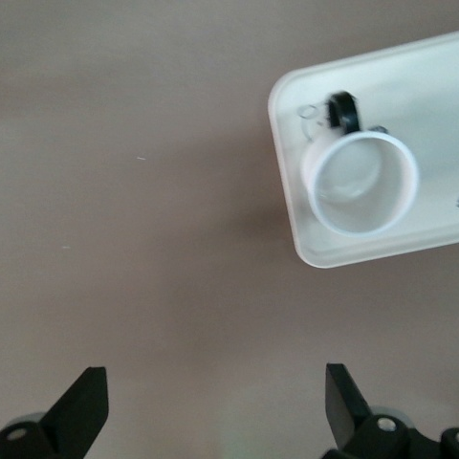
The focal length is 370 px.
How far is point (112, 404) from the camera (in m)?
0.535
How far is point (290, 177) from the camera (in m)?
0.406
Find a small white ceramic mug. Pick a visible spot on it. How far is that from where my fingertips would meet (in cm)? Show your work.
Where the fingertips would meet: pixel (218, 373), depth: about 16.4 cm
Small white ceramic mug: pixel (359, 174), depth: about 40.6 cm
Forward = object depth - fingertip depth = 40.6 - 16.4 = 24.2 cm
Right of the fingertips: about 13.9 cm
Down from the fingertips: about -12.7 cm
Distance = sqrt(forward^2 + right^2 + down^2) = sqrt(24.2^2 + 13.9^2 + (-12.7)^2) = 30.7 cm
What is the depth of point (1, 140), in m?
0.391
